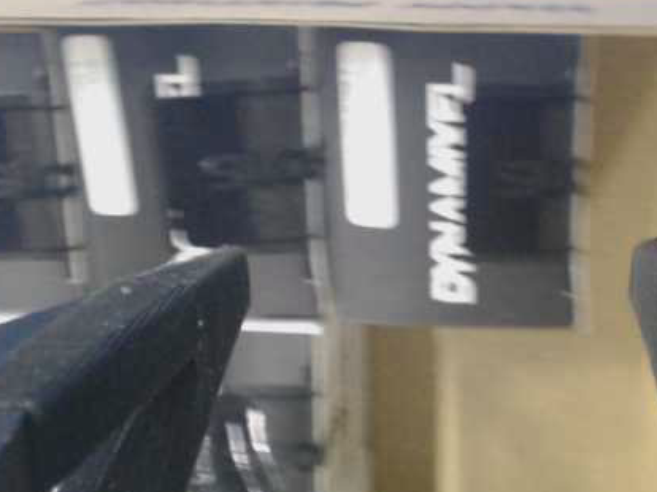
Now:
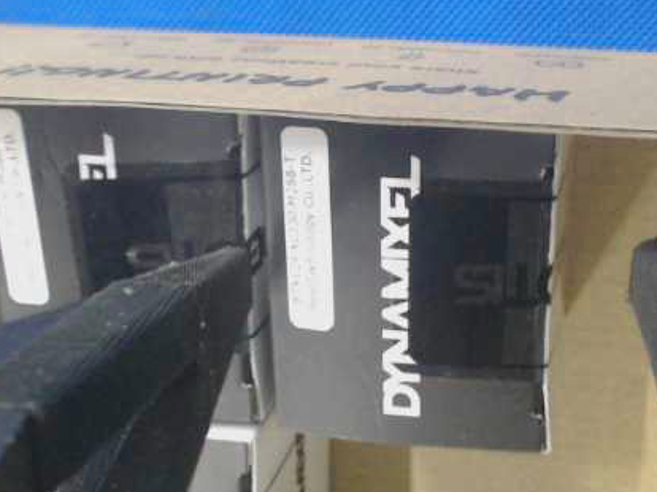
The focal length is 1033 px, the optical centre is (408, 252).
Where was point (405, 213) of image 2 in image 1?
[450, 116]
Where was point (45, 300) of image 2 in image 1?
[126, 210]
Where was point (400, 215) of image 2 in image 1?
[445, 117]
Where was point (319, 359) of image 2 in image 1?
[374, 253]
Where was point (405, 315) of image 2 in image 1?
[452, 208]
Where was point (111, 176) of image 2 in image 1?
[185, 94]
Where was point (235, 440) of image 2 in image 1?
[298, 332]
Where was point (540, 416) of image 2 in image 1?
[571, 295]
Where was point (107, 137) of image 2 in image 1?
[181, 57]
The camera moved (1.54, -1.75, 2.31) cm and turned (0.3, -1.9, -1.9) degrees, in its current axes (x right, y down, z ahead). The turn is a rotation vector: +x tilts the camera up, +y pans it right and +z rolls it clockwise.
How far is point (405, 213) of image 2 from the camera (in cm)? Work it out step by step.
Same point in image 1: (450, 116)
Lens distortion: small
Corrected for the turn = (450, 116) rotated by (-0.3, 1.9, 1.9) degrees = (489, 123)
Parallax in y = 123 − 213 = -90 px
Pixels from centre = 123 − 252 = -129 px
Depth = (focal length × move down − pixels from centre × move ahead) / parallax = (1033 × (-1.75) − (-129) × 2.31) / (-90) = (-1807.75 − (-297.99)) / (-90) = -1509.76 / (-90) = 16.8 cm
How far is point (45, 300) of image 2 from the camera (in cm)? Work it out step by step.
Same point in image 1: (126, 210)
Lens distortion: small
Corrected for the turn = (126, 210) rotated by (-0.3, 1.9, 1.9) degrees = (164, 207)
Parallax in x = 164 − 45 = 119 px
Pixels from centre = 164 − 408 = -244 px
Depth = (focal length × move right − pixels from centre × move ahead) / parallax = (1033 × 1.54 − (-244) × 2.31) / 119 = (1590.82 − (-563.64)) / 119 = 2154.46 / 119 = 18.1 cm
